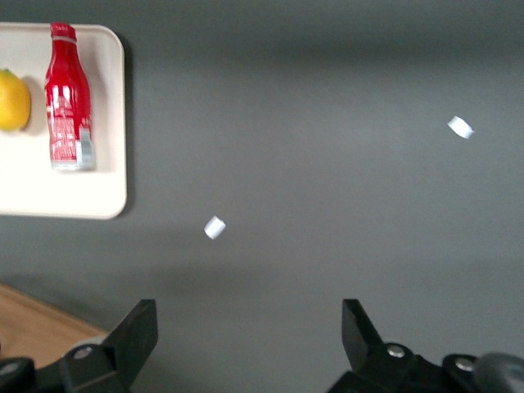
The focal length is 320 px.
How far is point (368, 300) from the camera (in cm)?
47.5
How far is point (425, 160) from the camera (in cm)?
45.1
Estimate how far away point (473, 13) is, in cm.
42.9
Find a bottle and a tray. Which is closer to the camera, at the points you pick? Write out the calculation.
Bottle: at (68, 97), depth: about 40.9 cm
Tray: at (98, 188), depth: about 46.5 cm
Comparison: 40.9 < 46.5
Closer: bottle
